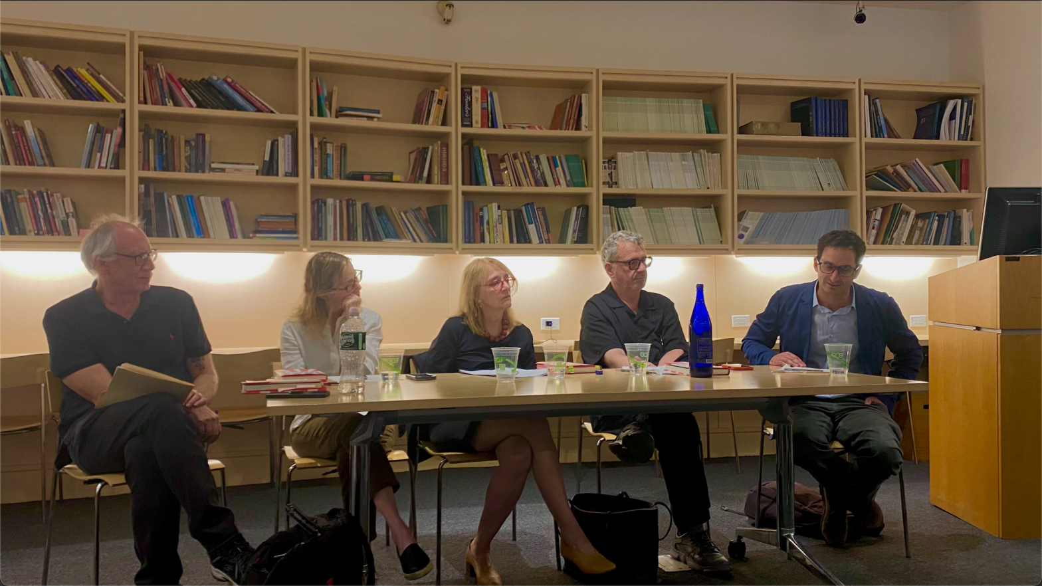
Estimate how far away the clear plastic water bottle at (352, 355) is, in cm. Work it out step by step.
Edge pixels: (353, 306), (352, 393)
Physical span ≈ 27.1 cm
Span in the image = √((353 - 352)² + (393 - 306)²) = 87 px
Focal length ≈ 760 px
Distance = focal length × physical span / span in the image = 760 × 27.1 / 87 = 236.7 cm
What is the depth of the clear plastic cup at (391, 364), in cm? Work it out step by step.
Edge pixels: (391, 349), (391, 379)
Physical span ≈ 10.3 cm
Span in the image = 379 - 349 = 30 px
Distance = focal length × physical span / span in the image = 760 × 10.3 / 30 = 260.9 cm
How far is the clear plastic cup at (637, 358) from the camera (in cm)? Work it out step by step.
Edge pixels: (637, 342), (637, 374)
Physical span ≈ 10.8 cm
Span in the image = 374 - 342 = 32 px
Distance = focal length × physical span / span in the image = 760 × 10.8 / 32 = 256.5 cm
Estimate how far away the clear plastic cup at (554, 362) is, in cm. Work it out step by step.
Edge pixels: (555, 343), (555, 377)
Physical span ≈ 12.2 cm
Span in the image = 377 - 343 = 34 px
Distance = focal length × physical span / span in the image = 760 × 12.2 / 34 = 272.7 cm
